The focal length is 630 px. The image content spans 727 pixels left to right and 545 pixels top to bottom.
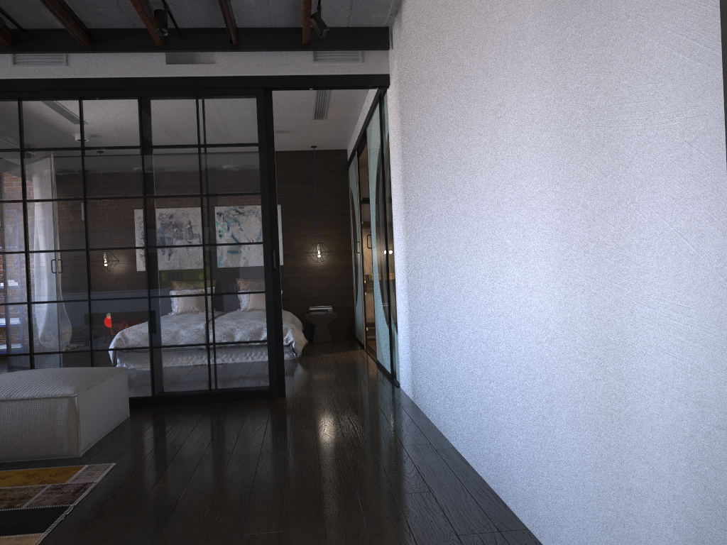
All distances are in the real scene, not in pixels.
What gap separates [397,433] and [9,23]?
375cm

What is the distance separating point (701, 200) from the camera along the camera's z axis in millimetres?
1183

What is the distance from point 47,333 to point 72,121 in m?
1.58

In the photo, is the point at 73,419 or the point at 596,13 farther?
the point at 73,419

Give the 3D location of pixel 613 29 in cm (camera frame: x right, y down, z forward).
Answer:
(58, -58, 148)

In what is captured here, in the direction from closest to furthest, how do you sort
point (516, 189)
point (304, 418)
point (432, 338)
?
point (516, 189) → point (432, 338) → point (304, 418)

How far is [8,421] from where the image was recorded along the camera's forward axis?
10.9ft

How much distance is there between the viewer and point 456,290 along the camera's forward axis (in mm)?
3070

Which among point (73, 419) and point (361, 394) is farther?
point (361, 394)

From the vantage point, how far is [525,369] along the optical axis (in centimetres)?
216

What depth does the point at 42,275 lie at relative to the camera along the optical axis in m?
4.63

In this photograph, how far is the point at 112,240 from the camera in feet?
15.3

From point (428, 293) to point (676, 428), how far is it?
2485 mm

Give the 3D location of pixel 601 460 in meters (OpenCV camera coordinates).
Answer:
(0.62, 0.48, 1.63)

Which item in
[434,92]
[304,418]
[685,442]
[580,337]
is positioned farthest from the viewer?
[304,418]

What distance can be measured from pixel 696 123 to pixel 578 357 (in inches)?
29.7

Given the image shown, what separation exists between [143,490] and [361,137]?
16.1 ft

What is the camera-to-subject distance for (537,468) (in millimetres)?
2090

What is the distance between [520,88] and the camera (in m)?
2.09

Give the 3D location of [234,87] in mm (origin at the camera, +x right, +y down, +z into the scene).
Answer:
(-970, -1423, 4740)

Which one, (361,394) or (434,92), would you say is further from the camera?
(361,394)

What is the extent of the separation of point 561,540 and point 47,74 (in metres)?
4.57

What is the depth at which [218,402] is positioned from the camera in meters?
4.73
